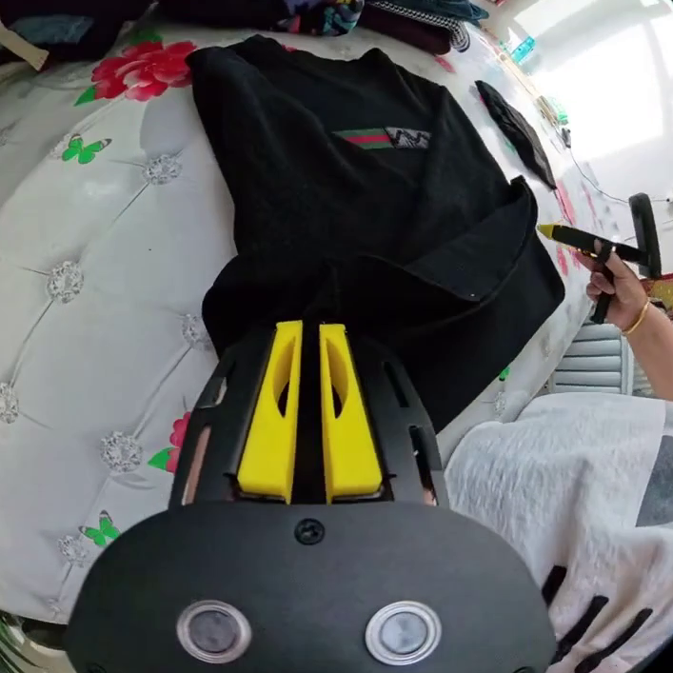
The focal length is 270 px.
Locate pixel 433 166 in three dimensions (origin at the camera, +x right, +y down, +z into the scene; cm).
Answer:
(12.9, -21.6, 29.1)

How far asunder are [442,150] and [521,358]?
1.071 feet

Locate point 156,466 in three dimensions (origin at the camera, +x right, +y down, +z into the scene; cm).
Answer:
(-13.5, 10.2, 16.2)

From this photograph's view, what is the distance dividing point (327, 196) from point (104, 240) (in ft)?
0.643

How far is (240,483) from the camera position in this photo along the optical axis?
6.0cm

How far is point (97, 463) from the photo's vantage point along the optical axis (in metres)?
0.140

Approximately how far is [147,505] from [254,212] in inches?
9.85

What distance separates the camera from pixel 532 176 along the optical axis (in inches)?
20.09

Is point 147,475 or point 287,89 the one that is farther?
point 287,89

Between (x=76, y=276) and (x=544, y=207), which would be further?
(x=544, y=207)

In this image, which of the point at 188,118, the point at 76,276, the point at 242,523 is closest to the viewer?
the point at 242,523

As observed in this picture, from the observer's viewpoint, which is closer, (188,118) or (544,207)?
(188,118)

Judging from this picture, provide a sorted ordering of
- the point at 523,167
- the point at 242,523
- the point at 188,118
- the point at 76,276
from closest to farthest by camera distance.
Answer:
the point at 242,523 → the point at 76,276 → the point at 188,118 → the point at 523,167

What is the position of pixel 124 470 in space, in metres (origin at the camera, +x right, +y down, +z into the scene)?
(-0.160, 0.106, 0.150)

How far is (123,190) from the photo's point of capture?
158mm

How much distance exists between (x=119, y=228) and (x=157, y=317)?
82mm

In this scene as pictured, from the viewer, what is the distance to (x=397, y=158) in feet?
0.894

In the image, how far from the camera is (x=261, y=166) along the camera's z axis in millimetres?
182

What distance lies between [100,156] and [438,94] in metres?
0.500

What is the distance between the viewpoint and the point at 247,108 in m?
0.165

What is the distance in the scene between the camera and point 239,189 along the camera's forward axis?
18.6cm

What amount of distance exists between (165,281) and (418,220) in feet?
0.809

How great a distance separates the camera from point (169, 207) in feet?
0.580
